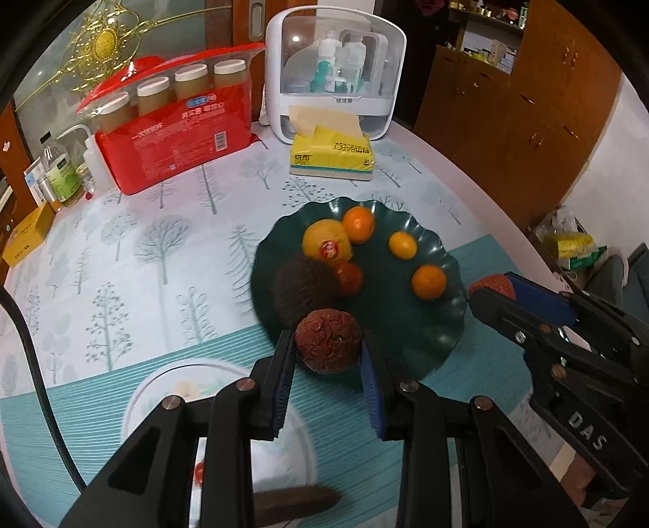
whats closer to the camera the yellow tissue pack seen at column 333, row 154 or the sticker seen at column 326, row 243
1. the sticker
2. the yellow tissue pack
1

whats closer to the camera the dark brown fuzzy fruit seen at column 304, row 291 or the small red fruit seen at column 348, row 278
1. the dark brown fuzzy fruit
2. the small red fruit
1

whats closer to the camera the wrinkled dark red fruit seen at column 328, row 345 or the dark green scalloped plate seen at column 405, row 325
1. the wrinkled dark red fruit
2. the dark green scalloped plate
1

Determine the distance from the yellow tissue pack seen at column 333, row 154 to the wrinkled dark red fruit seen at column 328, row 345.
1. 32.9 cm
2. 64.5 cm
1

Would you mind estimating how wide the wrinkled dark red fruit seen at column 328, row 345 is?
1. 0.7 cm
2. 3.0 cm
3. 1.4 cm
2

